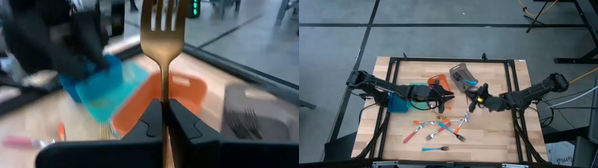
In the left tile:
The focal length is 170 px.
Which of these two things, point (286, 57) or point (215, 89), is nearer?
point (215, 89)

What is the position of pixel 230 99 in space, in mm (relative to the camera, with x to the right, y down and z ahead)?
(183, 35, 374)

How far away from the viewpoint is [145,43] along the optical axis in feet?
0.330

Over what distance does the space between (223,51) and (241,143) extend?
2540 mm

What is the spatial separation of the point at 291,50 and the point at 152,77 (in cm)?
243.5

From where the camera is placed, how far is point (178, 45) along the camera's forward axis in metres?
0.102

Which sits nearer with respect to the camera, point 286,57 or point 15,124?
point 15,124

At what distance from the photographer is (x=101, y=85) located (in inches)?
19.97

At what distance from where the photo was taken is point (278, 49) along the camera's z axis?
212.5 centimetres

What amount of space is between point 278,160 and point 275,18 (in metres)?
3.742

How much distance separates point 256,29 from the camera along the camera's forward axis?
2.690 metres

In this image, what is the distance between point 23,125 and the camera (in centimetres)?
46.9

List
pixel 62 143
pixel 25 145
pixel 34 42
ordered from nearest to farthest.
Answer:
pixel 62 143, pixel 34 42, pixel 25 145

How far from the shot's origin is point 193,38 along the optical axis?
2.795 metres

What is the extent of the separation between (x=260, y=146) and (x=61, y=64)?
0.170 meters

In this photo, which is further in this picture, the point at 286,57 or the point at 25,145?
the point at 286,57

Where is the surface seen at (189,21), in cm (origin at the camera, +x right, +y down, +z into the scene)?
(85.4, -132.6, 348.4)

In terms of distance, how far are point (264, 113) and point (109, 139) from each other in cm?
36.2

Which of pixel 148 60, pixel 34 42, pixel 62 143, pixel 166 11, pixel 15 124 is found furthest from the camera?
pixel 148 60

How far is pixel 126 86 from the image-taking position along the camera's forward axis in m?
0.539

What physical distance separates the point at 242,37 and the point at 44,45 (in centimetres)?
292.8

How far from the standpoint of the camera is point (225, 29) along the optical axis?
2.866 m

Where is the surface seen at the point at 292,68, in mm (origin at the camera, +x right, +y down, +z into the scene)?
(1556, -168, 1789)
